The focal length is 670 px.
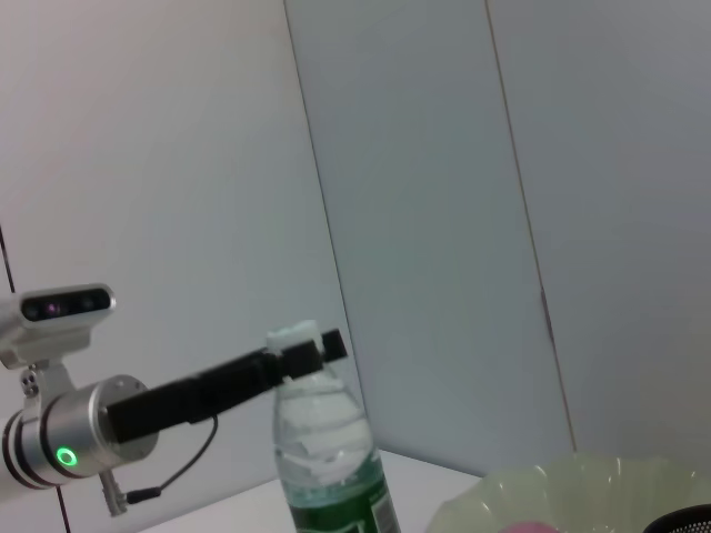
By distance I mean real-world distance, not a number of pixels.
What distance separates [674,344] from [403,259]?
0.351 m

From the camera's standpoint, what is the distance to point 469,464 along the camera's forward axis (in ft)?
2.515

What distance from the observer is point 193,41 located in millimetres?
869

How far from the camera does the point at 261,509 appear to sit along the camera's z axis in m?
0.788

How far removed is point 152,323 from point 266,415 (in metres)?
0.193

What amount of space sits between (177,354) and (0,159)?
0.297 metres

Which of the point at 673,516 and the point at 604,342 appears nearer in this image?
the point at 673,516

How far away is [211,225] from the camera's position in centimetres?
86.5

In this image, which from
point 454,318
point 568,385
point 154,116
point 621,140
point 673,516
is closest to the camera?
point 673,516

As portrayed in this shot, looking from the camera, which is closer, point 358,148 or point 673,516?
point 673,516

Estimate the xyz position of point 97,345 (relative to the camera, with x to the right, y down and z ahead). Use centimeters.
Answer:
(-31.1, 9.1, 79.2)

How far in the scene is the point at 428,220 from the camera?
74.7cm

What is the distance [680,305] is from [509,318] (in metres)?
0.185

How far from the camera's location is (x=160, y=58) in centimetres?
84.5

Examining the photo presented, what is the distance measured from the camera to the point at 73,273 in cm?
78.4

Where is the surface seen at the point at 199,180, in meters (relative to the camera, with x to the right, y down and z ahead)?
(-0.209, -0.112, 0.860)

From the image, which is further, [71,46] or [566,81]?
[71,46]

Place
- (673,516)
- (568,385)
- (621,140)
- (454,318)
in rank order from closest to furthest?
(673,516) → (621,140) → (568,385) → (454,318)

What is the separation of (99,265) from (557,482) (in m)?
0.555

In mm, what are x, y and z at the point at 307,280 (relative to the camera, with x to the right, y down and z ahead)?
(-77, 17, 926)

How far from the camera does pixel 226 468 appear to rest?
862 millimetres

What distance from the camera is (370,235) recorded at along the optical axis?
0.856 meters

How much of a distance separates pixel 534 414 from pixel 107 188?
548 mm
